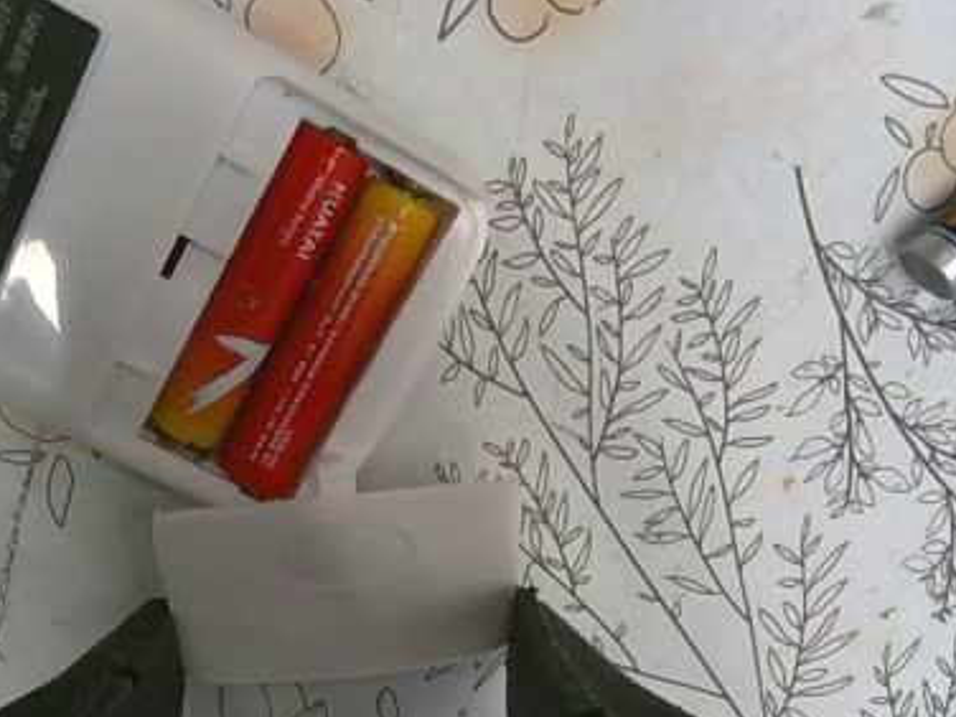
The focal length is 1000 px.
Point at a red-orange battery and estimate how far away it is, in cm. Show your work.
Pixel: (319, 176)
Endpoints: (181, 443), (339, 138)
Size in the image = sqrt((339 - 181)^2 + (443 - 138)^2) = 343 px
Physical size: about 4.3 cm
Depth = focal length * physical size / size in the image = 1000 * 4.3 / 343 = 12.5 cm
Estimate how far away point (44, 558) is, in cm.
14.8
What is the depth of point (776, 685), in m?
0.163
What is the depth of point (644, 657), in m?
0.159
